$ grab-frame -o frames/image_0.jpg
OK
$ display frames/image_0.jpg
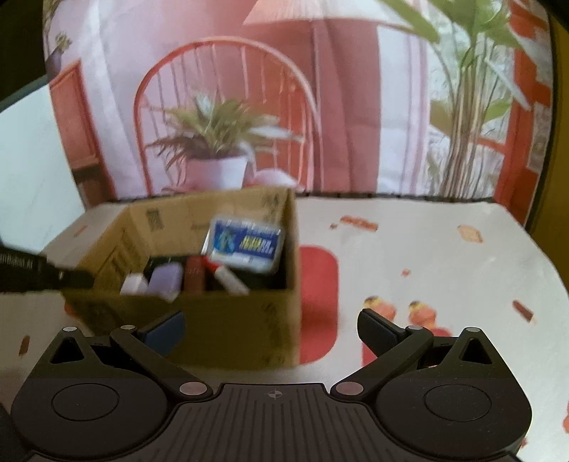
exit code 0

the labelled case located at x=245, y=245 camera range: 278 millimeters
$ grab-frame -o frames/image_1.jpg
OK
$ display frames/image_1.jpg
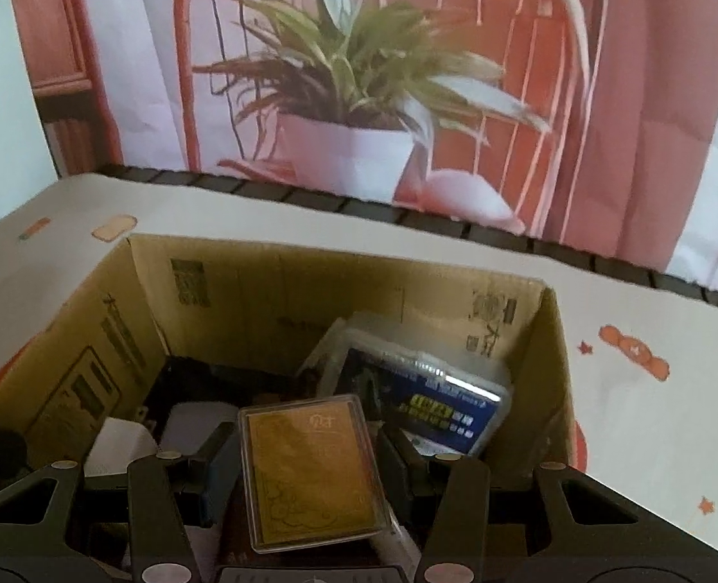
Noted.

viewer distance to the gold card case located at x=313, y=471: 114 millimeters
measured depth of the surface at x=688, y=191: 337 millimeters
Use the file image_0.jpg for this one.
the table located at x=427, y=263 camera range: 304 millimeters
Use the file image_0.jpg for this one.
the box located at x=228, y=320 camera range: 168 millimeters
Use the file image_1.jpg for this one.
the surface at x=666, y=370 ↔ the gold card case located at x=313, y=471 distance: 291 millimeters
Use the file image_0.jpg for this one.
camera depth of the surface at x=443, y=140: 391 millimeters
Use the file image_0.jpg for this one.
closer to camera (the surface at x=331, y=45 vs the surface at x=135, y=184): the surface at x=331, y=45
